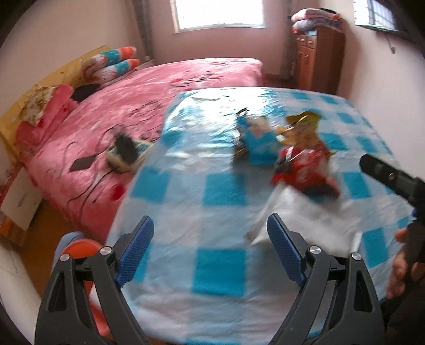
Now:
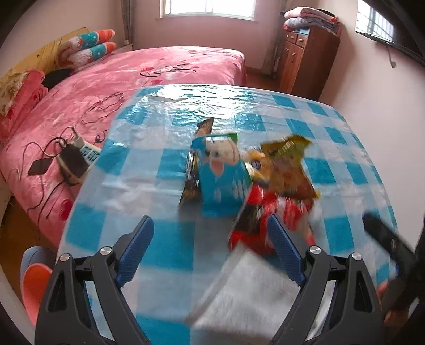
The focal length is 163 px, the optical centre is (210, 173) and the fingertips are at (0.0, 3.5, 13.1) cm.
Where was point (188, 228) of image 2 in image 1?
[240, 177]
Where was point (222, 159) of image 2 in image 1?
[259, 128]
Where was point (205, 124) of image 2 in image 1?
[242, 112]
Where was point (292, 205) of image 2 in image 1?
[313, 151]
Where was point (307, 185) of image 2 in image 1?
[323, 146]
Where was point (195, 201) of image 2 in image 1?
[242, 160]
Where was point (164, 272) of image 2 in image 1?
[223, 209]
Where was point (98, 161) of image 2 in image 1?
[160, 140]
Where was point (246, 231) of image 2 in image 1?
[283, 172]
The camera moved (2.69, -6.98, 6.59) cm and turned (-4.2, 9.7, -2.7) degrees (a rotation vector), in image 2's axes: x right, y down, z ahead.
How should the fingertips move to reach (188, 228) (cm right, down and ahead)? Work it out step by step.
Same point in image 1: (240, 177)
Lens distortion: small
Corrected for the turn = (240, 177) rotated by (4.2, -9.7, 2.7) degrees = (212, 166)
Disparity in y = 166 - 228 = -62 px
Pixels from centre = 166 - 173 = -7 px
Depth = (focal length * move down - pixels from centre * move ahead) / disparity = (163 * (-6.98) - (-7) * 6.59) / (-62) = (-1137.74 - (-46.13)) / (-62) = -1091.61 / (-62) = 17.6 cm
Right of the camera ≈ -2.4 cm
Down from the camera ≈ 6.3 cm
From the fingertips = (right, down, depth) - fingertips = (-2.4, 6.3, 17.6) - (0.0, 3.5, 13.1) = (-2.4, 2.8, 4.5) cm
Between the fingers? no
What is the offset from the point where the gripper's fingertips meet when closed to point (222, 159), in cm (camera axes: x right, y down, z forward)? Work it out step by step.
Same point in image 1: (259, 128)
Lens distortion: small
Corrected for the turn = (259, 128) rotated by (4.2, -9.7, 2.7) degrees = (233, 118)
Disparity in y = 118 - 159 = -41 px
Pixels from centre = 118 - 173 = -55 px
Depth = (focal length * move down - pixels from centre * move ahead) / disparity = (163 * (-6.98) - (-55) * 6.59) / (-41) = (-1137.74 - (-362.45)) / (-41) = -775.29 / (-41) = 18.9 cm
Right of the camera = (x - centre x) * depth / focal length = (222 - 210) * 18.9 / 163 = 1.4 cm
Down from the camera = (y - centre y) * depth / focal length = (159 - 173) * 18.9 / 163 = -1.6 cm
From the fingertips = (right, down, depth) - fingertips = (1.4, -1.6, 18.9) - (0.0, 3.5, 13.1) = (1.4, -5.1, 5.8) cm
Between the fingers? no
